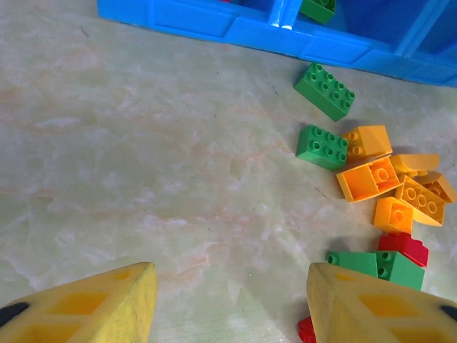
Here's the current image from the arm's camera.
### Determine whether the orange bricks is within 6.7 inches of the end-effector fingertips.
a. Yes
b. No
b

